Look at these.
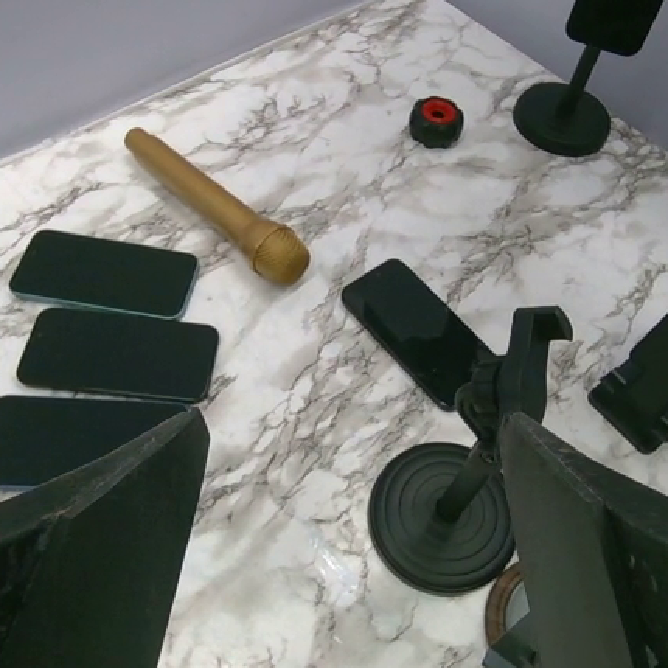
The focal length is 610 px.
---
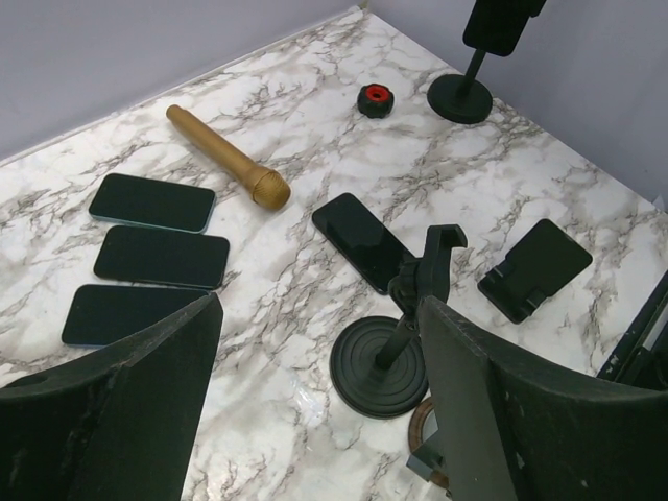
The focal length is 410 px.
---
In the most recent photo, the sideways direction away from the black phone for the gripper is right.
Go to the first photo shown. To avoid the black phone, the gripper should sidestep right.
